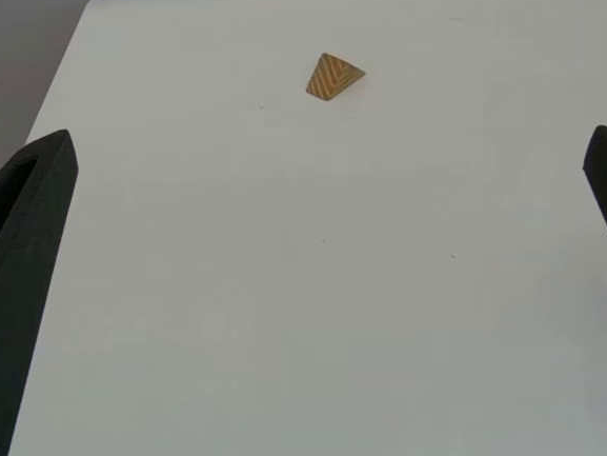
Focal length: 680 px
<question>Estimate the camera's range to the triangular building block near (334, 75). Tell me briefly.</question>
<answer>54.4 cm, roughly.</answer>
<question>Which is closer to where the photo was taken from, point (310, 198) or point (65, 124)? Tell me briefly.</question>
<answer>point (310, 198)</answer>
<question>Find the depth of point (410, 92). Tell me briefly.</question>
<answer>I'd say 53.0 cm.</answer>
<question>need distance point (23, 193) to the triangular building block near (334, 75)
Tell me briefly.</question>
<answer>About 46.6 cm apart.</answer>
